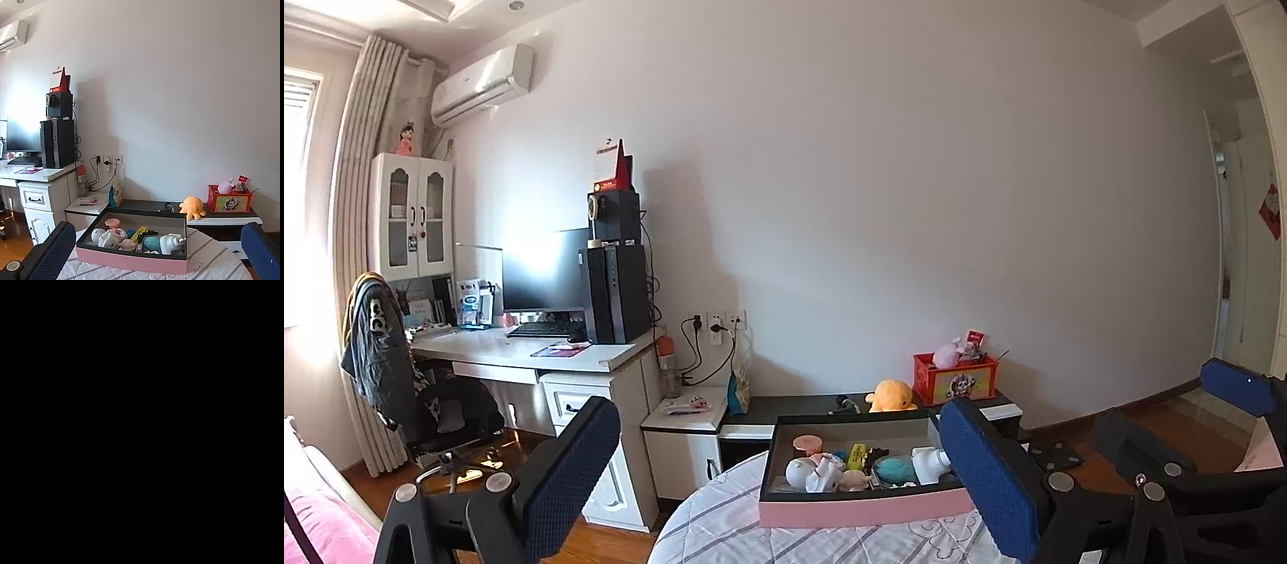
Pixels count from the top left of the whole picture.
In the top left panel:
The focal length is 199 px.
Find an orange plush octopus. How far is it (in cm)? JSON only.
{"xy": [192, 205], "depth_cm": 139.1}
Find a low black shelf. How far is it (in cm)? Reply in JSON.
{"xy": [147, 204], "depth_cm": 162.5}
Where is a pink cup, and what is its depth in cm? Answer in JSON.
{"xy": [112, 222], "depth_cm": 57.7}
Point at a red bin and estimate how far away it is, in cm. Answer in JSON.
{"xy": [228, 202], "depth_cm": 144.4}
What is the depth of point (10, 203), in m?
1.955
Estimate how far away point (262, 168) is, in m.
1.582
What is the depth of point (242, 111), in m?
1.511
